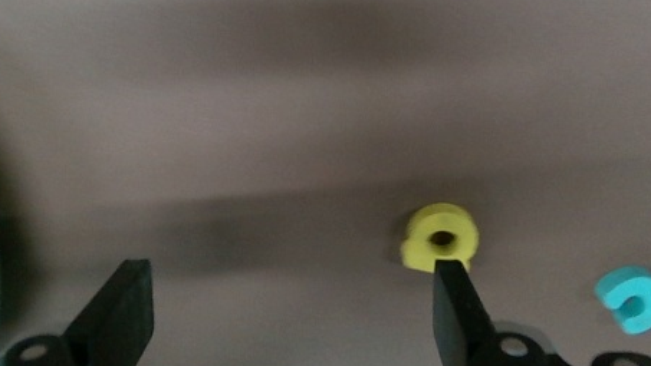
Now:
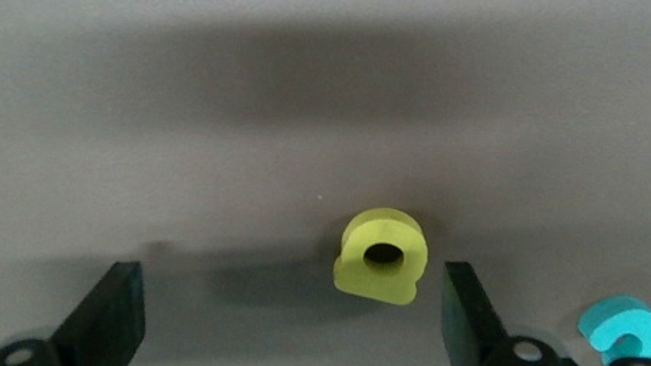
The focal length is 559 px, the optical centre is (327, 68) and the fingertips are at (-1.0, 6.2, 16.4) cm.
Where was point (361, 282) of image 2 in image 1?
[424, 260]
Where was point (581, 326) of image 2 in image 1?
[596, 289]
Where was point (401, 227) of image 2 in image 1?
[455, 218]
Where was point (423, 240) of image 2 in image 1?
[473, 227]
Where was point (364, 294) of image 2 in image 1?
[427, 270]
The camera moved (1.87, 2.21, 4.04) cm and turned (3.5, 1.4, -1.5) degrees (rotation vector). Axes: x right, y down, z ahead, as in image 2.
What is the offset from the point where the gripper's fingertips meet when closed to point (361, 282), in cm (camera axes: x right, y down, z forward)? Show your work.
In image 1: (424, 260)
Lens distortion: small
Without the rotation = (424, 260) rotated by (-3.5, -1.4, 1.5) degrees = (406, 301)
Parallax in x = 406 − 361 = 45 px
Pixels from centre = 406 − 327 = 79 px
Depth = (focal length × move right − pixels from centre × move ahead) ÷ parallax = (559 × 1.87 − 79 × 4.04) ÷ 45 = (1045.33 − 319.16) ÷ 45 = 726.17 ÷ 45 = 16.1 cm
Right of the camera = (x − centre x) × depth ÷ focal length = (361 − 327) × 16.1 ÷ 559 = 1.0 cm
Down from the camera = (y − centre y) × depth ÷ focal length = (282 − 68) × 16.1 ÷ 559 = 6.2 cm
Offset = (right, down, depth) − fingertips = (1.0, 6.2, 16.1) − (-1.0, 6.2, 16.4) = (2.0, 0.0, -0.3) cm
Would the fingertips close on that exact spot? maybe
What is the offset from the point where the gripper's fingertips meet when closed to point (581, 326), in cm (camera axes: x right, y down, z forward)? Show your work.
In image 1: (596, 289)
Lens distortion: small
Without the rotation = (596, 289) rotated by (-3.5, -1.4, 1.5) degrees = (580, 334)
Parallax in y = 334 − 326 = 8 px, too small to triangulate
Estimated depth ≈ 16.8 cm
Right of the camera ≈ 7.7 cm
Down from the camera ≈ 7.9 cm
Offset = (right, down, depth) − fingertips = (7.7, 7.9, 16.8) − (-1.0, 6.2, 16.4) = (8.7, 1.7, 0.4) cm
Would the fingertips close on that exact spot? no
